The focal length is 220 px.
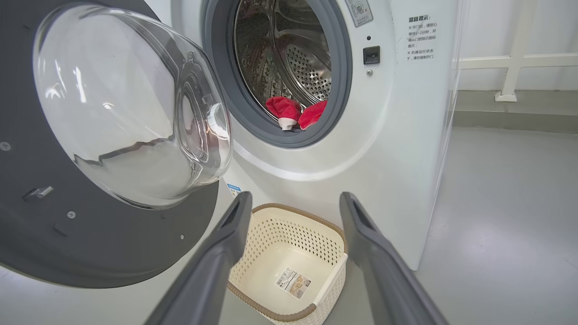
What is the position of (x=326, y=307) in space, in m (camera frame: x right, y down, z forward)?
(0.066, 0.267, 0.398)

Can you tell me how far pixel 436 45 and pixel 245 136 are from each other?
0.441 metres

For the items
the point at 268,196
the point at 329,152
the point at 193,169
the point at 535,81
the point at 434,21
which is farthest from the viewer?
the point at 535,81

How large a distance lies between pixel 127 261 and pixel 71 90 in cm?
19.9

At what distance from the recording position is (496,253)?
497 millimetres

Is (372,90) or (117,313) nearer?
(372,90)

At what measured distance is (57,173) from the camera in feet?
0.655

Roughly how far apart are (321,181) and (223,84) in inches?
12.53

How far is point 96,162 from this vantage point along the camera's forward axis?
0.781 feet

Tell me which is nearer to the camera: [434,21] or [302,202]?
[434,21]

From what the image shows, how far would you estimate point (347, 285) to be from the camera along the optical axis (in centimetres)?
51.4

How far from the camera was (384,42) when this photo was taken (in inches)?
11.39

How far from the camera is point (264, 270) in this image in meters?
0.594

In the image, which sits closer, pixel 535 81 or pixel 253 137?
pixel 253 137

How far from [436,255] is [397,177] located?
0.309m

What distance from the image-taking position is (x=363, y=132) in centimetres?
38.3

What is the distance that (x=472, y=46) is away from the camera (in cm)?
89.0

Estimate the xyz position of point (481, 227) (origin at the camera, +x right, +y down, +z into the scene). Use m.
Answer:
(0.498, 0.174, 0.561)

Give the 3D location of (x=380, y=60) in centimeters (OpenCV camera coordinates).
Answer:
(12.7, -13.9, 30.7)

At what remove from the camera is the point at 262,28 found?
0.630 m

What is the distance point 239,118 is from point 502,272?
690 millimetres

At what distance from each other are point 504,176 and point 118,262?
0.968m

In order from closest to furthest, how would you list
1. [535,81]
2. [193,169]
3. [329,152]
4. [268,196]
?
[193,169] < [329,152] < [268,196] < [535,81]
